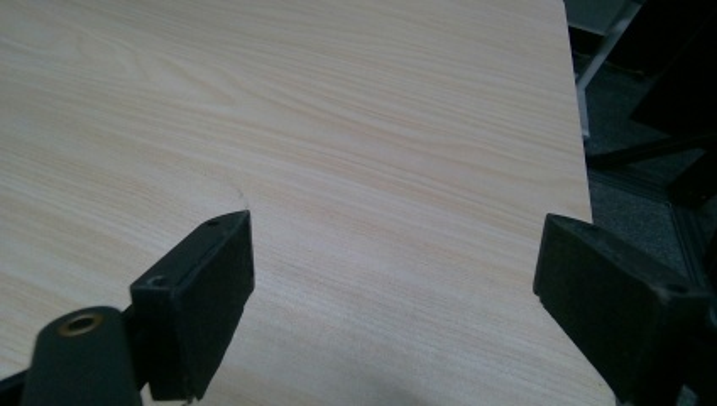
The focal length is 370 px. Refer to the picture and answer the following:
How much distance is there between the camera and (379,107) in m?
0.238

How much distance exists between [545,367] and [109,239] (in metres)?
0.188

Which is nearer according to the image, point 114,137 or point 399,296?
point 399,296

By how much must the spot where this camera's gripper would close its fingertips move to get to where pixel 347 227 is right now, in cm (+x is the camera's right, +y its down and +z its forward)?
(-1.4, 0.5, 6.4)

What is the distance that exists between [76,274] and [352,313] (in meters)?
0.110

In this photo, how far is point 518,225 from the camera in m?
0.191

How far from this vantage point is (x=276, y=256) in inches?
6.36

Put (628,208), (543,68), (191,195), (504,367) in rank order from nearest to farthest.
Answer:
(504,367) < (191,195) < (543,68) < (628,208)

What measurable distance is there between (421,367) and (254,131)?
149mm

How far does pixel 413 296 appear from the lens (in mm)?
159

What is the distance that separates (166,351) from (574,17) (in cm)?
176.4

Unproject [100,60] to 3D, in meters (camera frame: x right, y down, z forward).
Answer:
(-0.161, -0.089, 0.229)

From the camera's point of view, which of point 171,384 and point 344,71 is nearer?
point 171,384

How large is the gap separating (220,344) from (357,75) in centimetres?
21.9

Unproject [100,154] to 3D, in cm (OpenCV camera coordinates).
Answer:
(-12.9, -2.4, 18.3)

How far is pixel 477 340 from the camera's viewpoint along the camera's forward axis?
0.150 metres

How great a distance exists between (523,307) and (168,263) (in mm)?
147

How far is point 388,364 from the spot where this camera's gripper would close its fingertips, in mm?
62

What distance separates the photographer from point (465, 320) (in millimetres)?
155

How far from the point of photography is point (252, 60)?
0.252m

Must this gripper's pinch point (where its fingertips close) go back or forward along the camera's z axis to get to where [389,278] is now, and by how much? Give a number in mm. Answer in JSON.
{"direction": "forward", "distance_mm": 50}

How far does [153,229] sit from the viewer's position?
0.161 m

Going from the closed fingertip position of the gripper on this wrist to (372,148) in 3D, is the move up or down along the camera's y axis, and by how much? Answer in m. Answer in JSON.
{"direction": "up", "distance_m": 0.038}

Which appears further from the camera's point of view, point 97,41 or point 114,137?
point 97,41

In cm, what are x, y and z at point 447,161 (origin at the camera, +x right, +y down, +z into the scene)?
(5.2, -2.4, 21.5)

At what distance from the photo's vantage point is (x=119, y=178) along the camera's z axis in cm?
17.5

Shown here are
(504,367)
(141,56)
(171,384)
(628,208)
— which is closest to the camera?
(171,384)
